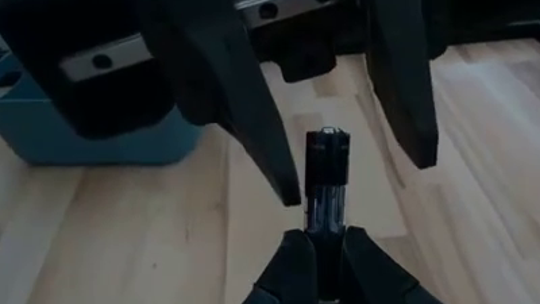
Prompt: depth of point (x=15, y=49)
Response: Somewhere near 141 millimetres.

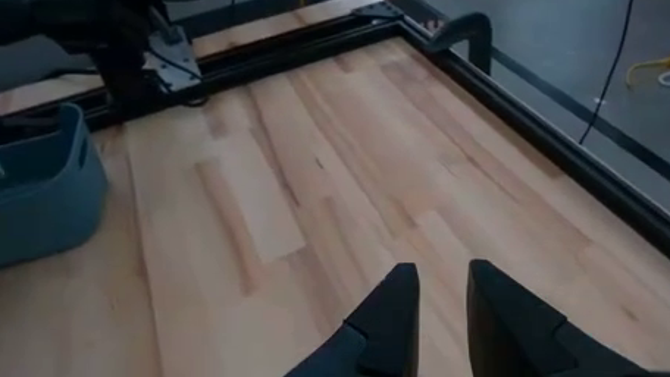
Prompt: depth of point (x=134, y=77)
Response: Somewhere near 600 millimetres.

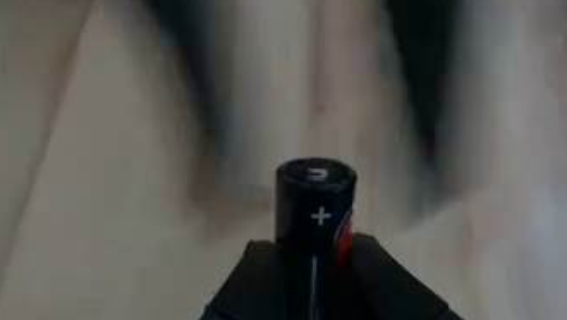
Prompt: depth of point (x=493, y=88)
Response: Somewhere near 394 millimetres.

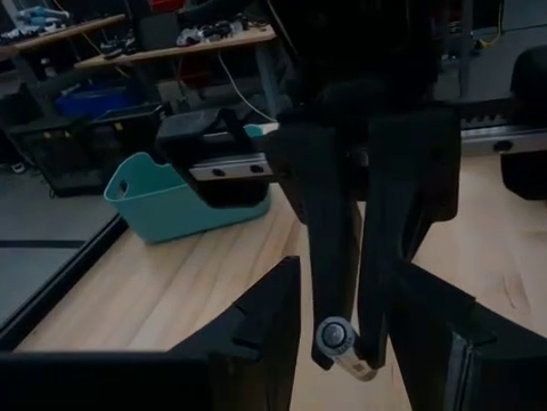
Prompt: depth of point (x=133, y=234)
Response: Somewhere near 520 millimetres.

